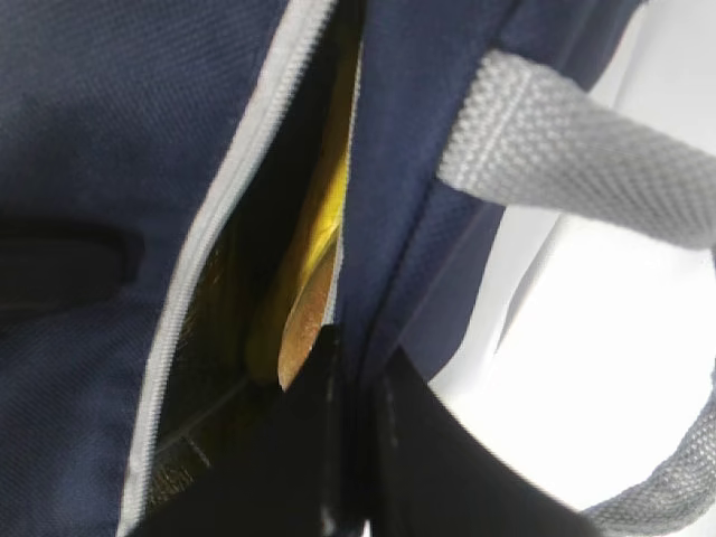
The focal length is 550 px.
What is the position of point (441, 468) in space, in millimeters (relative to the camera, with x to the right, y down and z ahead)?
(10, 27, 69)

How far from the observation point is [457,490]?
0.063m

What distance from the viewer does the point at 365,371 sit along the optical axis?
9.8 cm

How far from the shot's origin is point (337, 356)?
0.102 meters

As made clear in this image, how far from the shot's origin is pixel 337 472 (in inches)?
2.83

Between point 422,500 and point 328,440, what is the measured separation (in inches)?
0.75

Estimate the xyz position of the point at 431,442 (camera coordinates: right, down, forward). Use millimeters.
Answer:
(10, 27, 75)

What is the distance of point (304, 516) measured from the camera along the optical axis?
0.058 metres

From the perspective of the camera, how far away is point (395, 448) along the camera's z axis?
74 millimetres

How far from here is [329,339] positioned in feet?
0.356

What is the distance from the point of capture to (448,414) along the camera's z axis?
0.272 feet
